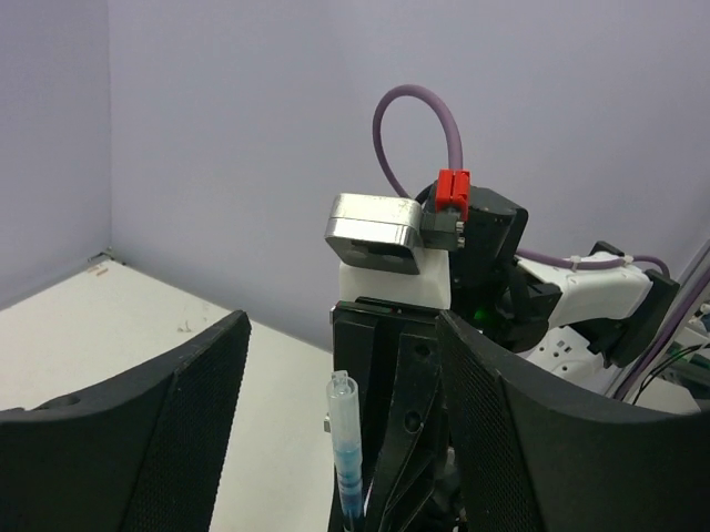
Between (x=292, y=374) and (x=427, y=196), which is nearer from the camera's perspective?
(x=427, y=196)

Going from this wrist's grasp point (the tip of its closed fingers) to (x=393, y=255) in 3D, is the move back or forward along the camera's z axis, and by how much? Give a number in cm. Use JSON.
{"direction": "forward", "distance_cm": 4.8}

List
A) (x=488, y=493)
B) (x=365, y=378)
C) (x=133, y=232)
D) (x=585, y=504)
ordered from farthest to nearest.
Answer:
(x=133, y=232), (x=365, y=378), (x=488, y=493), (x=585, y=504)

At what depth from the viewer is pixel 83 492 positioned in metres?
0.065

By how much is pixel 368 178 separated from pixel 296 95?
0.180 m

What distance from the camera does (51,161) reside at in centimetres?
74.0

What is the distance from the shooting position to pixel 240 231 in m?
0.844

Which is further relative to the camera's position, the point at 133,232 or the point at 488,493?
the point at 133,232

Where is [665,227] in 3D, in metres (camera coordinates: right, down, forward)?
(0.445, -0.061, 0.628)

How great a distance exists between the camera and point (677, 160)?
589 mm

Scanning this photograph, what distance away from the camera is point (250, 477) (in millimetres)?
574

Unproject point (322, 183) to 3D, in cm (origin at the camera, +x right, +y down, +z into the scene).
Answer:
(-6.9, -15.0, 75.8)

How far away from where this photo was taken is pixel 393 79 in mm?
654

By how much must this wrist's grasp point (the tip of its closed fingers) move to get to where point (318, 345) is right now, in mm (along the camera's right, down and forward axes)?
(-80, 132, 742)

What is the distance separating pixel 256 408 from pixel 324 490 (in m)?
0.167

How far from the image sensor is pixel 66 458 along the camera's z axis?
0.060 metres

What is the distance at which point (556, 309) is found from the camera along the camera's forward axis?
37.5cm

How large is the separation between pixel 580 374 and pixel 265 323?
24.26 inches

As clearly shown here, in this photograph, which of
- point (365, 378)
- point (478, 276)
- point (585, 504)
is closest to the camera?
point (585, 504)

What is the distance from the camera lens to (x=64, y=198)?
79.7 centimetres

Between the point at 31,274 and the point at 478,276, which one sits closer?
the point at 478,276

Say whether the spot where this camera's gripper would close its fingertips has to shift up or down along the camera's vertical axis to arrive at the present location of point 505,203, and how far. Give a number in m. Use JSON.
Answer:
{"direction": "up", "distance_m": 0.068}

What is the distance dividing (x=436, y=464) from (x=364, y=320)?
0.089 m

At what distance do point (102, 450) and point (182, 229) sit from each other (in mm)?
884

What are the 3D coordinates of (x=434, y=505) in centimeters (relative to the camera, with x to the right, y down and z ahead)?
(8.4, 27.6, 50.0)

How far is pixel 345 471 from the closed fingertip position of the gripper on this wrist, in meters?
0.076

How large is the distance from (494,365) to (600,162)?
63.1 cm
